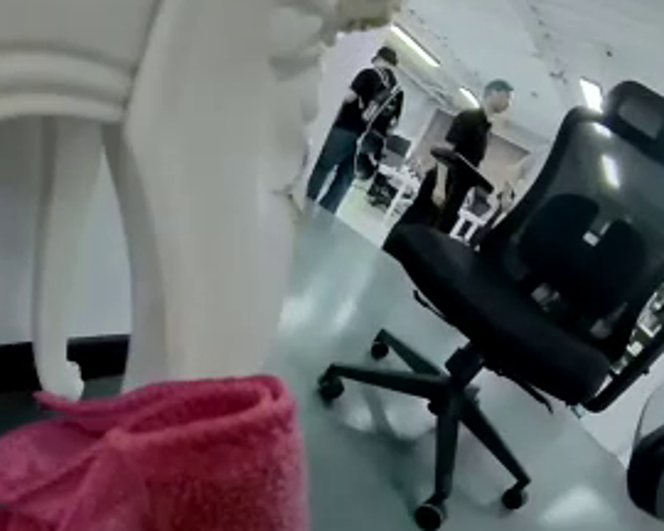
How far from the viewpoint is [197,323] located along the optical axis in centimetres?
14.4

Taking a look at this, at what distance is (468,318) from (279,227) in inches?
25.26

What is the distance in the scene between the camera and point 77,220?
1.324 ft

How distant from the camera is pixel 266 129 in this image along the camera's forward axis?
13.7 centimetres

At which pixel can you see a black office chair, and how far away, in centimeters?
[571,266], 97.8 centimeters

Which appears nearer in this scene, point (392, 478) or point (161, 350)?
point (161, 350)

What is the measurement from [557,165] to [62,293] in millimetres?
1251

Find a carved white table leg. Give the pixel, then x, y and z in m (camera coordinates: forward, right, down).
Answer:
(212,131), at (0.124, -0.038, -0.047)

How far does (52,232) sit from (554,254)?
3.732ft

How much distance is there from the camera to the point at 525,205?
43.10 inches

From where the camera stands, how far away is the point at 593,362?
0.689 meters

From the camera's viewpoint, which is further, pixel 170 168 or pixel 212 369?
pixel 212 369

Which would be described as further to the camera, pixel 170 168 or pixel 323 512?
pixel 323 512

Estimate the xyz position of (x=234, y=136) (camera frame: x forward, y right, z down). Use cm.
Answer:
(12.9, -3.2, -4.6)

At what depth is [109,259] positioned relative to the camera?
1.824 feet

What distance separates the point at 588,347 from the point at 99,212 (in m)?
0.964

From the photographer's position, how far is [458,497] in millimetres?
814

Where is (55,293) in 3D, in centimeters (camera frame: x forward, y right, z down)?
(41.7, -36.6, 1.8)

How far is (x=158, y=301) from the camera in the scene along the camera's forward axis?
0.135 m
